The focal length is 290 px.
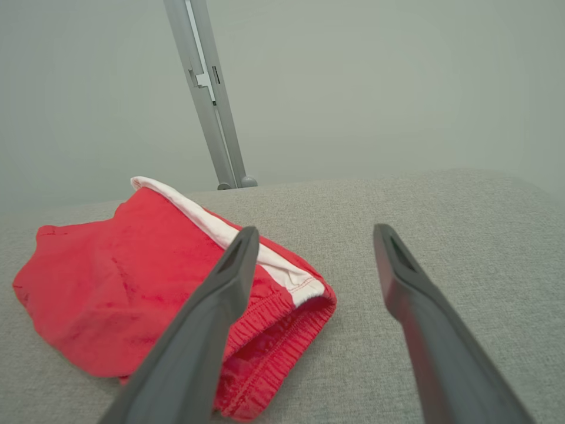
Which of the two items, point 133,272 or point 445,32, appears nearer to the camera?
point 133,272

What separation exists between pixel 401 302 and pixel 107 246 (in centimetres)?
26.0

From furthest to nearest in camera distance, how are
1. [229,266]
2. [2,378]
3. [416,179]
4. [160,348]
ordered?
[416,179] → [2,378] → [229,266] → [160,348]

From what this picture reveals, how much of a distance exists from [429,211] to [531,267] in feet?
0.352

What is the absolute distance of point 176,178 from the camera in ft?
2.481

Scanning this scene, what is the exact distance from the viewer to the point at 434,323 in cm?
6.6

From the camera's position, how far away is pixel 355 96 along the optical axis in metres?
0.629

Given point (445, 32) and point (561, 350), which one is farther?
point (445, 32)

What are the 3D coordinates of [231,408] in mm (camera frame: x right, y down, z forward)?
(-26, 102, 151)

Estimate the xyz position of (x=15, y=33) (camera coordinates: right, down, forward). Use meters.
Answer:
(-0.549, -0.365, 0.600)

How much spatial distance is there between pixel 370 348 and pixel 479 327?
77 mm

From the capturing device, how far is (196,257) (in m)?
0.258

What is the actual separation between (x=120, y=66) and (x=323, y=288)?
0.672 metres

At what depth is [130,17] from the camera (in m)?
0.573

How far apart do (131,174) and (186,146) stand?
167 mm

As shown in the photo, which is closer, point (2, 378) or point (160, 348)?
point (160, 348)

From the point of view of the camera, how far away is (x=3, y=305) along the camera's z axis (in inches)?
10.78

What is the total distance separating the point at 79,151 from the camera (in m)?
0.734

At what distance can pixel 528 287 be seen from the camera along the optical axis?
0.677ft

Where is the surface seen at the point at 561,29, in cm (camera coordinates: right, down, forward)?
(56.8, -37.3, 52.1)

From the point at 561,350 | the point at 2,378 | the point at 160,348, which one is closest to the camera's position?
the point at 160,348

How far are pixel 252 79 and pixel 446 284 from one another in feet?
1.863

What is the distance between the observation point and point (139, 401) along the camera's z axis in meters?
0.053
